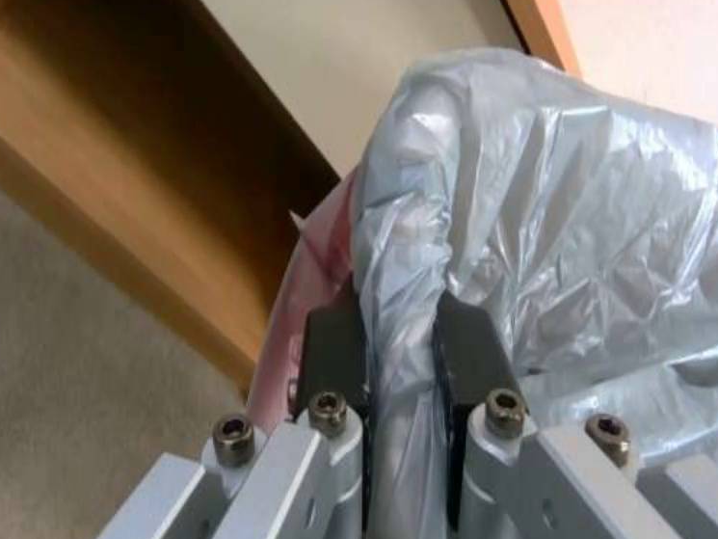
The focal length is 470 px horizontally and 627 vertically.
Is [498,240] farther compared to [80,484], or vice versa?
[80,484]

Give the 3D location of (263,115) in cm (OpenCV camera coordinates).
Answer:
(-13.5, -16.3, 67.1)

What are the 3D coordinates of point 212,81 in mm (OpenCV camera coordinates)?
(-187, -180, 604)

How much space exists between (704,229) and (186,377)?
1.579 ft

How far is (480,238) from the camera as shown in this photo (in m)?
0.148

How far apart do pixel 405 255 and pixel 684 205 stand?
0.369 feet

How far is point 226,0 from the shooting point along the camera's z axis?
0.301 m

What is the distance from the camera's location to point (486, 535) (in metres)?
0.094

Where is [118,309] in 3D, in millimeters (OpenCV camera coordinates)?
(-247, 31, 476)

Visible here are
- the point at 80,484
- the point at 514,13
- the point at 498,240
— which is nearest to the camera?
the point at 498,240

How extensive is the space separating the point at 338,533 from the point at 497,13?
258 millimetres

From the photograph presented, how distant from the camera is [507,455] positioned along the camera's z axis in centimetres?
8.7

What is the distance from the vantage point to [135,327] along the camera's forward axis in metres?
0.486

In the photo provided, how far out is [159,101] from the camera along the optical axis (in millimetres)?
523

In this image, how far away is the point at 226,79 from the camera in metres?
0.630

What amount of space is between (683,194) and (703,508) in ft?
0.359

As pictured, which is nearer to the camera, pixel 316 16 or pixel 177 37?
pixel 316 16

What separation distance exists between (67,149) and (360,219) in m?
0.408

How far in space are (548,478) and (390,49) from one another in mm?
264

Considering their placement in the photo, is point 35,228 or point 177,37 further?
point 177,37

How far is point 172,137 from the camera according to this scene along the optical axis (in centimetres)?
52.3

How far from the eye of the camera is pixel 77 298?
448mm

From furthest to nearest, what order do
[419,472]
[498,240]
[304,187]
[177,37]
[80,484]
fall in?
[304,187] → [177,37] → [80,484] → [498,240] → [419,472]
